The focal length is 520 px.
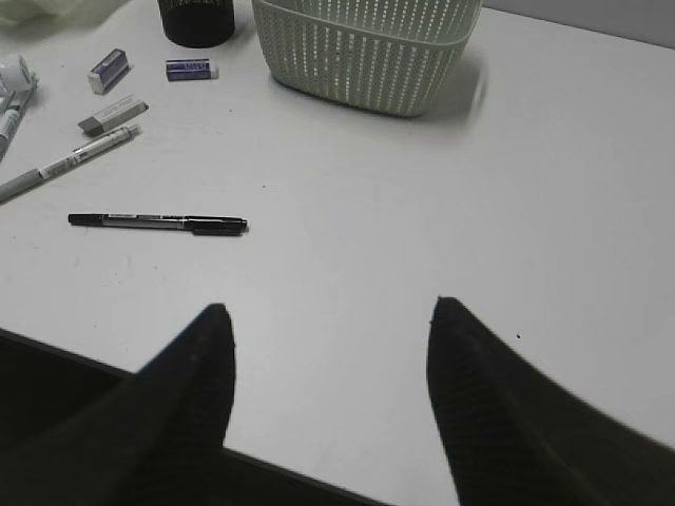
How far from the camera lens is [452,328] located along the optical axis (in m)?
0.103

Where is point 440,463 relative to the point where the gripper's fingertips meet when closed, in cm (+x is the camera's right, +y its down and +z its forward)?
(6.2, 11.6, 19.9)

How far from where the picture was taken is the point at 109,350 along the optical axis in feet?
1.145

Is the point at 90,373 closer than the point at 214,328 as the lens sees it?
No

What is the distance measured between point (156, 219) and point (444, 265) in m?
0.229

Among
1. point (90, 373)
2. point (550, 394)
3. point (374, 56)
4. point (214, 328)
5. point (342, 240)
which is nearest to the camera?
point (550, 394)

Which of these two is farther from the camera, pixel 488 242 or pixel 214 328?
pixel 488 242

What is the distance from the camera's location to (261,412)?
331 mm

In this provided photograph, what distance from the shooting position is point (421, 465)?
1.045ft

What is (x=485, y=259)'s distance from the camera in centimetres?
41.2

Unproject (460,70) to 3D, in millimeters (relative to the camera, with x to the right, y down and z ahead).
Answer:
(129, -177, 561)

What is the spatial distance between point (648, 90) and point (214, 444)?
60.9 centimetres

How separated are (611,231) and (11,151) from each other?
0.515 m

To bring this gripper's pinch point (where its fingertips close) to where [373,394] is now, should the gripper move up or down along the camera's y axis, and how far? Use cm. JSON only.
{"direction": "down", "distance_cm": 8.1}

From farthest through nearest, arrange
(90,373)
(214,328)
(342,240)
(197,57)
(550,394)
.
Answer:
(197,57), (342,240), (90,373), (214,328), (550,394)

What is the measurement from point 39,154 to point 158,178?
0.349 feet

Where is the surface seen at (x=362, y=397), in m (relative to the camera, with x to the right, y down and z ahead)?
(0.014, 0.108, 0.340)

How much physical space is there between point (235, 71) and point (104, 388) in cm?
33.0

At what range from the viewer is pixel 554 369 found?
1.184ft

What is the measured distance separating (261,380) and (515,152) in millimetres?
313

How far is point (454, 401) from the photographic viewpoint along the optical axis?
0.103m

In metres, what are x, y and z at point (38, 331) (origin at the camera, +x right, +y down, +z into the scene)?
(-0.205, 0.066, 0.354)

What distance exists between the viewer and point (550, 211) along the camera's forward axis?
44.7 cm

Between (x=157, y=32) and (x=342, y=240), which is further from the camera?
(x=157, y=32)

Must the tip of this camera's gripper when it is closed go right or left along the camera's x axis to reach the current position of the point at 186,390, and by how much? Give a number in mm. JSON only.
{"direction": "left", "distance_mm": 24}

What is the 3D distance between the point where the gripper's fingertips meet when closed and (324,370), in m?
0.239

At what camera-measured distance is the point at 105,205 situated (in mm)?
421
